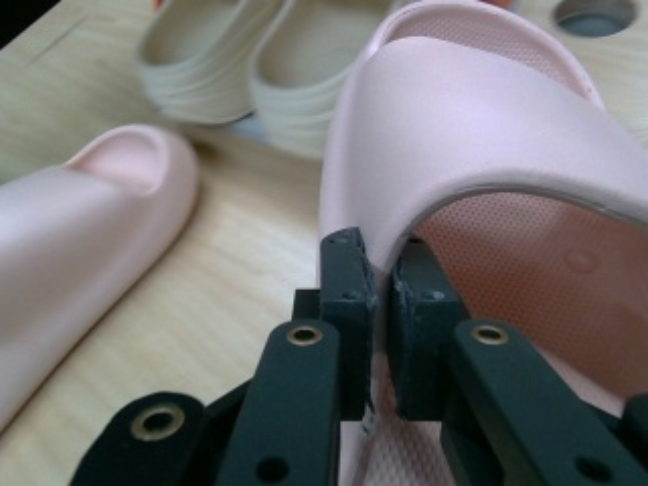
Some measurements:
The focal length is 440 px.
Estimate the real-world distance between the surface at [211, 183] and the surface at [31, 193]. I need it in cm.
10.3 cm.
How far from the camera would you say the surface at [31, 193] is, in cm?
23.0 cm.
What is the depth separation between the surface at [426, 347] and the surface at [211, 183], the farther of the two, in cm?
22.5 cm.
